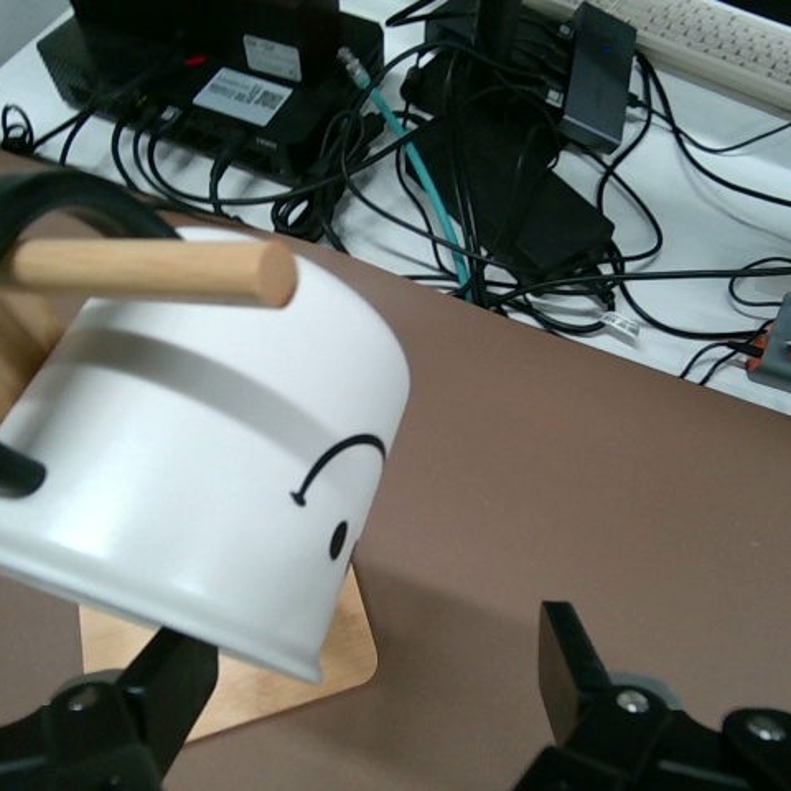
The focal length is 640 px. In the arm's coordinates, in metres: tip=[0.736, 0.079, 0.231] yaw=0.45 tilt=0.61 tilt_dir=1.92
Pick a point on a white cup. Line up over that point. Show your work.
White cup: at (211, 440)
Spot straight below the gripper: (378, 712)
Offset right in the picture ≈ -0.033 m
Offset up in the picture ≈ 0.029 m
Picture right, in the arm's axes = (cos(yaw), sin(yaw)) = (cos(0.45), sin(0.45)) = (0.900, 0.435)
Picture up, in the arm's axes = (-sin(yaw), cos(yaw)) = (-0.435, 0.900)
Move = offset right × picture right + offset up × picture up = -0.033 × (0.900, 0.435) + 0.029 × (-0.435, 0.900) = (-0.042, 0.012) m
New position = tip + move = (0.736, 0.079) + (-0.042, 0.012) = (0.694, 0.091) m
Distance to move = √((-0.042)² + 0.012²) = 0.044 m
Lined up already (within 0.02 m)? 0.044 ≥ 0.02, so no
